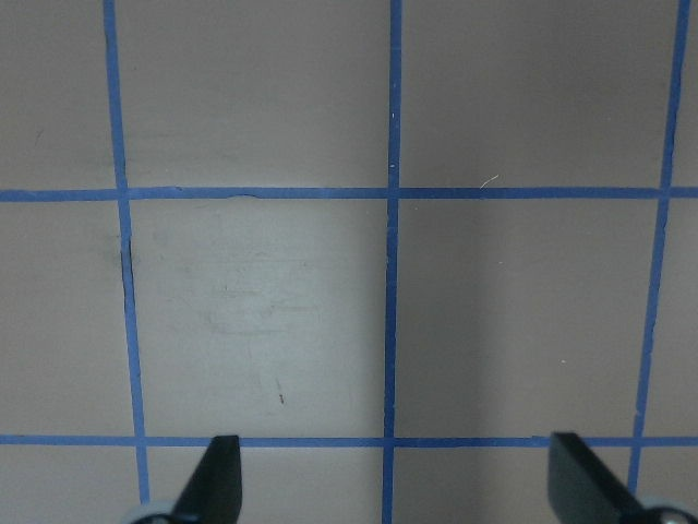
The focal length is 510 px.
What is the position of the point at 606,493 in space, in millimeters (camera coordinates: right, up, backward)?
(57, -51, -112)

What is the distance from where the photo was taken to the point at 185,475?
498 millimetres

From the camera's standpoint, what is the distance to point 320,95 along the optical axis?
1.434 feet

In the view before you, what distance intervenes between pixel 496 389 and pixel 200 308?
11.41 inches

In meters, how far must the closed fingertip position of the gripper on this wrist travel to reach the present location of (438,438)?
0.36

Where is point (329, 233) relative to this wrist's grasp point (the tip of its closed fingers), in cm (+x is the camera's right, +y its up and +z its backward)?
(-3.2, 8.5, -29.7)

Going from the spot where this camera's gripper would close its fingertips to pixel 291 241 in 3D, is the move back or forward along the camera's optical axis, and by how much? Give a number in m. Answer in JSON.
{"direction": "forward", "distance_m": 0.299}

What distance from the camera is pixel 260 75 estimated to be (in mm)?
434

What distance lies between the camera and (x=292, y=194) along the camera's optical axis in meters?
0.45

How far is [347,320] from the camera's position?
0.47m

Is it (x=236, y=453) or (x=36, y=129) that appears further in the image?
(x=36, y=129)

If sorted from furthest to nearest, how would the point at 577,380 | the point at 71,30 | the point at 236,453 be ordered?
1. the point at 577,380
2. the point at 71,30
3. the point at 236,453

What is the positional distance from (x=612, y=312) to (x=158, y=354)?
42.6 centimetres

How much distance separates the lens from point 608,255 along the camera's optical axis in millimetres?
460

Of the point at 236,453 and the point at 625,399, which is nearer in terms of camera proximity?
the point at 236,453

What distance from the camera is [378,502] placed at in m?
0.50

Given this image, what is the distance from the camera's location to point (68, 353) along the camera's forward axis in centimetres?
47.7

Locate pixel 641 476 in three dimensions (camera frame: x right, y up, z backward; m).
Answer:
(0.286, -0.210, -0.497)

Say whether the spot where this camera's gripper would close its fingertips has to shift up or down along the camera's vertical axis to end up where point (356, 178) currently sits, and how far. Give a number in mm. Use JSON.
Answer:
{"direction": "up", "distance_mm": 133}

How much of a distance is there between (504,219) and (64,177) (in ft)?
1.29

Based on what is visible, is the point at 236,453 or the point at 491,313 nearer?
the point at 236,453

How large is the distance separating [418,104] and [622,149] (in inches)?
7.24

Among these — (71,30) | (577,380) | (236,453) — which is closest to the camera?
(236,453)

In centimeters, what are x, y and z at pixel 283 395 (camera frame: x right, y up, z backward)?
(-6.6, -12.6, -48.4)

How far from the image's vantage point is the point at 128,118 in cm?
44.1

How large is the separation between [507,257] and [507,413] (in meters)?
0.15

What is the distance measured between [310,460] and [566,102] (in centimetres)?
40.6
